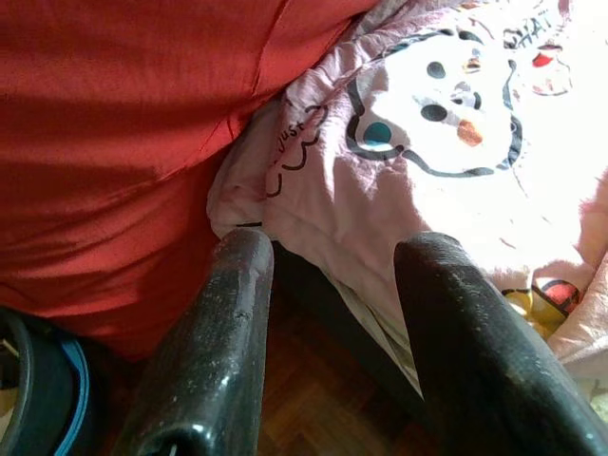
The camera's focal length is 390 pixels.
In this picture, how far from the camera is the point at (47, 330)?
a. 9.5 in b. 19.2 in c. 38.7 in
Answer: b
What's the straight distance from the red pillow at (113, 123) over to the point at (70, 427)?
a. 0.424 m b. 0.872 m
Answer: a
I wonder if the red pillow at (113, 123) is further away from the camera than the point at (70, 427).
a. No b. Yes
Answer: a
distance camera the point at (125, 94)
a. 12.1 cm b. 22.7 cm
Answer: b
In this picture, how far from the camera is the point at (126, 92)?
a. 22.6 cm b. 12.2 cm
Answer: a
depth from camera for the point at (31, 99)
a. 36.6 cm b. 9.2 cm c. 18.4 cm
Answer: c
